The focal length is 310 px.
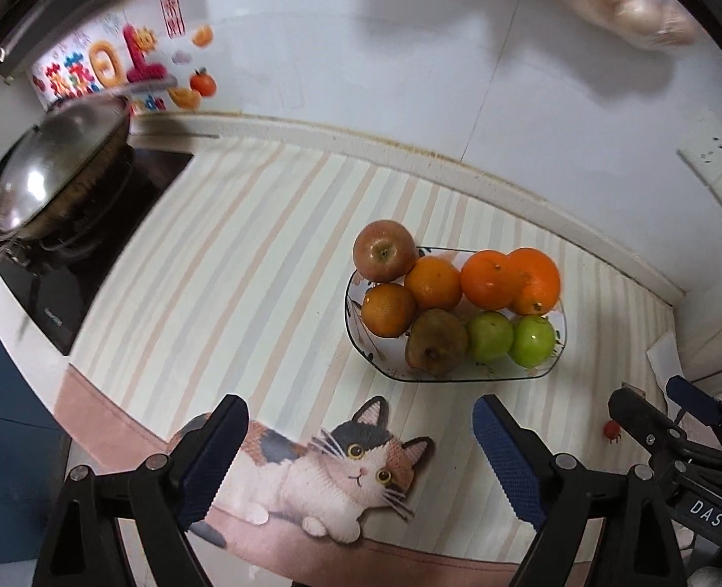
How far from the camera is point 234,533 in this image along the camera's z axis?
0.23 metres

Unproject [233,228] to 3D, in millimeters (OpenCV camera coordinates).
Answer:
(-174, -91, 392)

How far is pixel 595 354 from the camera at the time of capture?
345 millimetres

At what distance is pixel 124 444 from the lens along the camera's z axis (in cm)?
25.7

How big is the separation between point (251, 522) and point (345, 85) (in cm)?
54.5

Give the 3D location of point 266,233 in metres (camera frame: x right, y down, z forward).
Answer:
(-0.125, -0.080, 0.391)

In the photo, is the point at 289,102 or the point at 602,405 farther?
the point at 289,102

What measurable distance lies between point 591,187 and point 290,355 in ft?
1.54

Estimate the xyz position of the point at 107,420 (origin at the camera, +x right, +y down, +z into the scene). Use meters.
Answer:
(-0.322, 0.155, 0.266)

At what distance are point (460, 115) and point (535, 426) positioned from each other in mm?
403

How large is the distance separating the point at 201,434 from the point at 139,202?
0.50 metres

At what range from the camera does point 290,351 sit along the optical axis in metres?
0.33

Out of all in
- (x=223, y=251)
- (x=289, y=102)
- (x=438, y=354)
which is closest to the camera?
(x=438, y=354)

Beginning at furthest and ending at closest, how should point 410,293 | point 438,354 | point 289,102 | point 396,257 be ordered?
point 289,102
point 410,293
point 396,257
point 438,354

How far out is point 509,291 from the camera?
0.938 ft

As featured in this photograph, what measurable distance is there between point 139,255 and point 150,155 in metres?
0.25

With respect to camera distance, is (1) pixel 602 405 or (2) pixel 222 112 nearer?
(1) pixel 602 405

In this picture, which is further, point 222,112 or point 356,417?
point 222,112

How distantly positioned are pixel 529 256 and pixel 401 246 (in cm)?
15.5

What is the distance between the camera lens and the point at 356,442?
11.38 inches

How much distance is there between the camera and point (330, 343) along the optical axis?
33.4 cm

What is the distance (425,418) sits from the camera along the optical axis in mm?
303

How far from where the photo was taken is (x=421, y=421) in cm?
30.2
